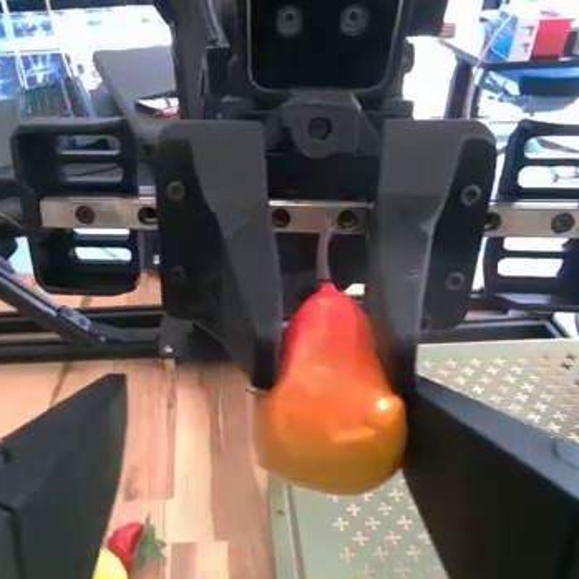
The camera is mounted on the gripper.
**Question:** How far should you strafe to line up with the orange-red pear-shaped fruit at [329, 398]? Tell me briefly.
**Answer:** Just about 0.8 cm to the right.

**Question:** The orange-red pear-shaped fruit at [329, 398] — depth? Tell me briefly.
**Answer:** Estimated at 8.8 cm.

